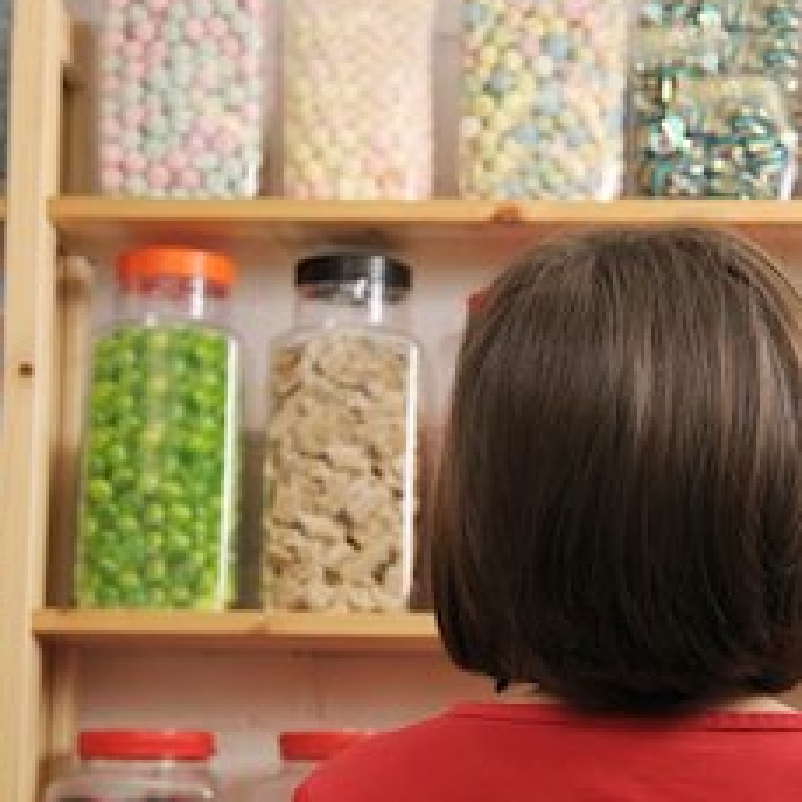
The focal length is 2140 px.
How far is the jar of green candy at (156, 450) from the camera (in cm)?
167.9
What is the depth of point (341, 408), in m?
1.667
